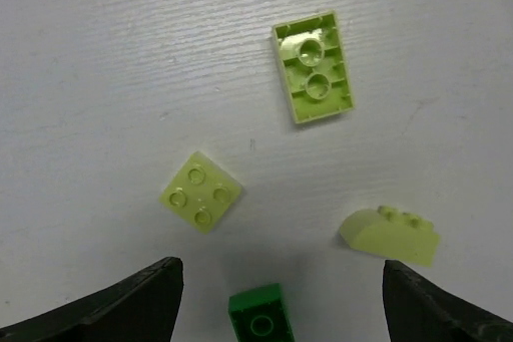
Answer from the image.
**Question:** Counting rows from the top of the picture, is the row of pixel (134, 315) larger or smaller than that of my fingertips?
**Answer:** larger

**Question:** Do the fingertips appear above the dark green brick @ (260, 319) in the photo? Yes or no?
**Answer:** yes

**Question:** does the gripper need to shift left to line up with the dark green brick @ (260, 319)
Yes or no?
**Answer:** yes

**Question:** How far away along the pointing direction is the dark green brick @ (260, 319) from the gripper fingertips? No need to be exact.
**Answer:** around 2 cm

